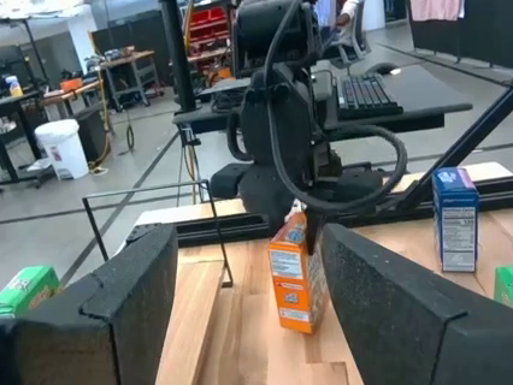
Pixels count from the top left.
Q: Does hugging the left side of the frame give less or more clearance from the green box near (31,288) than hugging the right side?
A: less
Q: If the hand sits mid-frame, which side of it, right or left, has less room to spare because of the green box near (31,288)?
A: left
